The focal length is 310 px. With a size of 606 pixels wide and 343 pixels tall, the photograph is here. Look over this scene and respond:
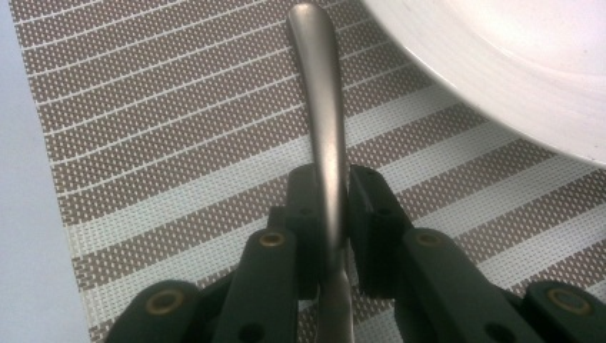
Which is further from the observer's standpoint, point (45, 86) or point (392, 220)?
point (45, 86)

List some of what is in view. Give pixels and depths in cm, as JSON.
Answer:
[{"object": "metal cutlery handle", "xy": [322, 107], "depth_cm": 11.3}, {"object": "striped placemat", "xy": [156, 143], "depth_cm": 11.6}, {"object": "white deep plate", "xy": [515, 65], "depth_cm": 9.8}]

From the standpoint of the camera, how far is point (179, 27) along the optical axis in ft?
0.418

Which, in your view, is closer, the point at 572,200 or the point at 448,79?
the point at 448,79

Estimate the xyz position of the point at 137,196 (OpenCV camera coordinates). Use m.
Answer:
(-0.060, 0.009, 0.111)

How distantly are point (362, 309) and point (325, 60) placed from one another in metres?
0.085

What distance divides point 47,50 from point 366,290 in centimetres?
14.9

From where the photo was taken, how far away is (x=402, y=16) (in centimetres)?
9.4

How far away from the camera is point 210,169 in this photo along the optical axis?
11.4 cm

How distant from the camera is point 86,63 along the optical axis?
0.403 ft

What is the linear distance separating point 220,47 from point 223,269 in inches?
3.40

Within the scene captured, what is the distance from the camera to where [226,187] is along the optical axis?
0.113m

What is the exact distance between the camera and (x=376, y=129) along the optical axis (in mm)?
120

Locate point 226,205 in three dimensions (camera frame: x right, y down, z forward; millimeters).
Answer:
(-28, 12, 112)

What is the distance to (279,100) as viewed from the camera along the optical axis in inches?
4.79

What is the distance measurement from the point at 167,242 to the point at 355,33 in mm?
110

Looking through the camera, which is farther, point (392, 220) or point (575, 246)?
point (575, 246)

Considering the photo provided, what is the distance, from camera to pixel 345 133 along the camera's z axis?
0.110m
